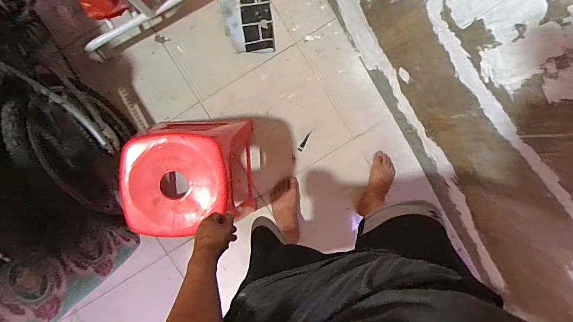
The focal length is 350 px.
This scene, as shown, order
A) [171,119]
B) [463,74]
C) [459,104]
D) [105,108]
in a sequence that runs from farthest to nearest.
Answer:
[171,119]
[105,108]
[459,104]
[463,74]

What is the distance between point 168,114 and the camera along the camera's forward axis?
124.3cm

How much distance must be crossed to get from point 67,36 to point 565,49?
4.359ft

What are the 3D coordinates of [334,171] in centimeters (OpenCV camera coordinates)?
(18.0, 4.0, 132.1)

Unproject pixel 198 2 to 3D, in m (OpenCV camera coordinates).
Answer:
(-0.298, -0.539, 1.207)

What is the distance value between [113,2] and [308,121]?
0.718m

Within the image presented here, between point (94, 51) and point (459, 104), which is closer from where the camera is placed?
point (459, 104)

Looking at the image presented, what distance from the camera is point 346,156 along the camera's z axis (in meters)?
1.321

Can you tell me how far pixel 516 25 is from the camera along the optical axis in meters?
0.552

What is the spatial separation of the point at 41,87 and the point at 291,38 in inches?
30.70

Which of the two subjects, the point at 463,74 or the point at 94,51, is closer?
the point at 463,74

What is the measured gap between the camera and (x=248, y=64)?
1273 millimetres

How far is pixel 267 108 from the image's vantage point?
4.286 feet

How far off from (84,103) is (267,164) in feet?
1.993

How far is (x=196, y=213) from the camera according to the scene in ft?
2.669

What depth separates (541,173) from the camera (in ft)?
2.254

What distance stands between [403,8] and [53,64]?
38.15 inches

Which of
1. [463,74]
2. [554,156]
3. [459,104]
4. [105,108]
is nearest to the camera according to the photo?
[554,156]

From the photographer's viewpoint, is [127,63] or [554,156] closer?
[554,156]

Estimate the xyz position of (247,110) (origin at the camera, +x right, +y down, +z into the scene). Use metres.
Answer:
(-0.144, -0.186, 1.303)

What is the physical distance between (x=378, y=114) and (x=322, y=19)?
39.5 centimetres

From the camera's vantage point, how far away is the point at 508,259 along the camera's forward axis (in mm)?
1082

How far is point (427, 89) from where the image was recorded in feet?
3.050
